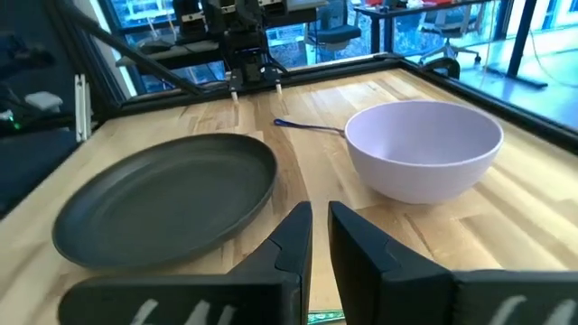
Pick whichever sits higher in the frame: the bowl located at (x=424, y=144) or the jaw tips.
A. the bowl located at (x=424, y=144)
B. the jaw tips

A. the bowl located at (x=424, y=144)

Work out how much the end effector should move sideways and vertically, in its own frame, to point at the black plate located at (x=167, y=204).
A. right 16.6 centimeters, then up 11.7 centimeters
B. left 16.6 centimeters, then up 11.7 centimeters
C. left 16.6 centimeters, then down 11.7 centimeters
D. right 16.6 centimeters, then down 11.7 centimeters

C. left 16.6 centimeters, then down 11.7 centimeters

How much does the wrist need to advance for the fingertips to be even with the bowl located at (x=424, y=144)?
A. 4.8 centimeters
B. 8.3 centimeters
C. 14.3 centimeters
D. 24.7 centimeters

D. 24.7 centimeters

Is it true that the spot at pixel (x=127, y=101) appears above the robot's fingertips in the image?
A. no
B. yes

B. yes

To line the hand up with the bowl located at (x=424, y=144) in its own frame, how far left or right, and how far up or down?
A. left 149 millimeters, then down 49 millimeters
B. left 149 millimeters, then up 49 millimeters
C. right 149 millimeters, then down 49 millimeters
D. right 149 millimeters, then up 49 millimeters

C. right 149 millimeters, then down 49 millimeters

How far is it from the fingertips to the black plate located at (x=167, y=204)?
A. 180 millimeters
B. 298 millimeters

B. 298 millimeters

